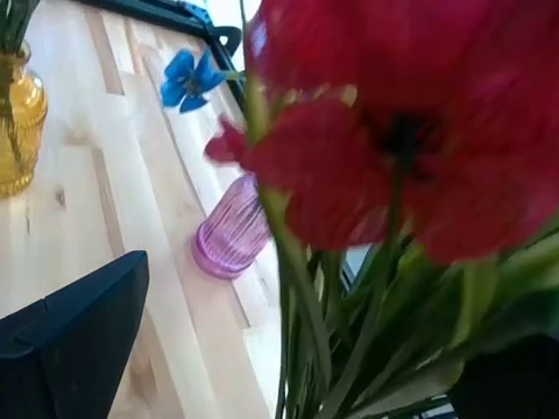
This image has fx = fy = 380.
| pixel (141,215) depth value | 36.3 cm |
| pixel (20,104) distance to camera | 25.2 cm |
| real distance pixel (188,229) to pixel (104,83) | 22.8 cm |
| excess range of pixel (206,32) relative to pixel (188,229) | 28.5 cm |
